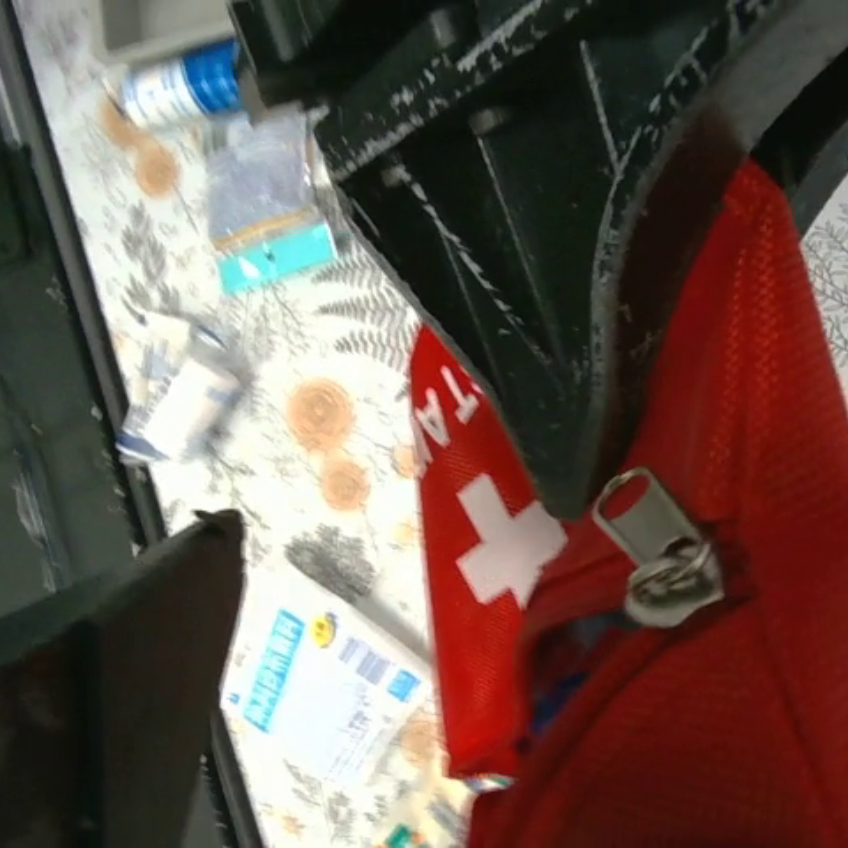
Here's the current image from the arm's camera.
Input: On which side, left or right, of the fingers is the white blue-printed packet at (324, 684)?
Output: left
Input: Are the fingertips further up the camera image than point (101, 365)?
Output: no
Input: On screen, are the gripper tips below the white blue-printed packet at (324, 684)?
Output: no
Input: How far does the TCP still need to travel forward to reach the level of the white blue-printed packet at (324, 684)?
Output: approximately 0.074 m
